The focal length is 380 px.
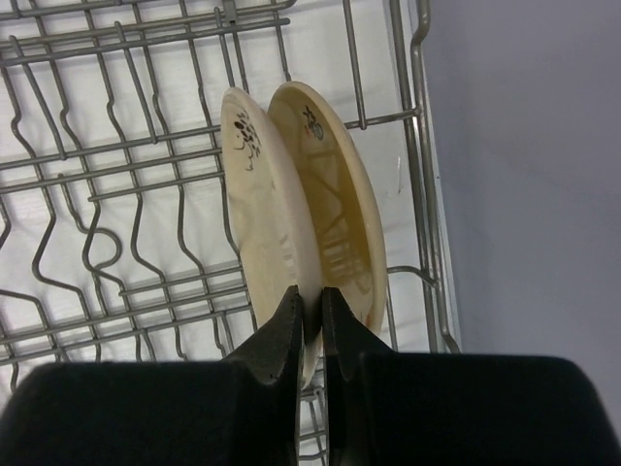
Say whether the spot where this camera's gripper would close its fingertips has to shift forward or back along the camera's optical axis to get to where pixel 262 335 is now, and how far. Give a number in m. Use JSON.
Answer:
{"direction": "back", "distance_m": 0.054}

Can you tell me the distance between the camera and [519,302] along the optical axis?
0.894 ft

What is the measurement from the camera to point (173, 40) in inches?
9.80

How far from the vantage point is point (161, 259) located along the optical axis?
27.8cm

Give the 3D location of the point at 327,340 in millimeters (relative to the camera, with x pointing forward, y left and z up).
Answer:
(92, -3, -25)

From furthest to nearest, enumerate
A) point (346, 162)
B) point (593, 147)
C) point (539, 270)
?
point (539, 270) > point (593, 147) > point (346, 162)

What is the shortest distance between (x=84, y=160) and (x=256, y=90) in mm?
126

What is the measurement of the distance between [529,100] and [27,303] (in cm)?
35.3

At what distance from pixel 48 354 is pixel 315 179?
0.244m

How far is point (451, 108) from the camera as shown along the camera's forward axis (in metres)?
0.286

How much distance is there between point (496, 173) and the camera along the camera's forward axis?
0.260 m

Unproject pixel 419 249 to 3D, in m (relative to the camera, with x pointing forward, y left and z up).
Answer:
(0.309, -0.084, -0.011)

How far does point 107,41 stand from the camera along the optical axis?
24.4cm

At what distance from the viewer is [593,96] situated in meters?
0.179

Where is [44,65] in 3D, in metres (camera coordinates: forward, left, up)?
(0.242, 0.174, 0.109)

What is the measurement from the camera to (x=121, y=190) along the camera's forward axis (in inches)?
10.32

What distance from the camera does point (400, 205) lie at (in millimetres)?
301

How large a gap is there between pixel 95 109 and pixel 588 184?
11.74 inches

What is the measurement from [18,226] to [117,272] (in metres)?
0.070

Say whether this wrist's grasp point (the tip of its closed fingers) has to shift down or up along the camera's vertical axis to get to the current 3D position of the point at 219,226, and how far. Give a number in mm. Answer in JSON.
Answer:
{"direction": "up", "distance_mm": 30}

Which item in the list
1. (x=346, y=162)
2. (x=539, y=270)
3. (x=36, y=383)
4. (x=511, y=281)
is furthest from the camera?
(x=511, y=281)

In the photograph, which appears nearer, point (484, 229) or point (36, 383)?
point (36, 383)

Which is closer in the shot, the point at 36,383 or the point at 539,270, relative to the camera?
the point at 36,383

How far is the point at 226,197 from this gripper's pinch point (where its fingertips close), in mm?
151

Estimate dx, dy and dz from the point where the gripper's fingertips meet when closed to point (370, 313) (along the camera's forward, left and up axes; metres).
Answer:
(0.012, -0.025, -0.009)

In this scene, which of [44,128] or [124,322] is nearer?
[44,128]

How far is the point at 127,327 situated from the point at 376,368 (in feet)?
0.959
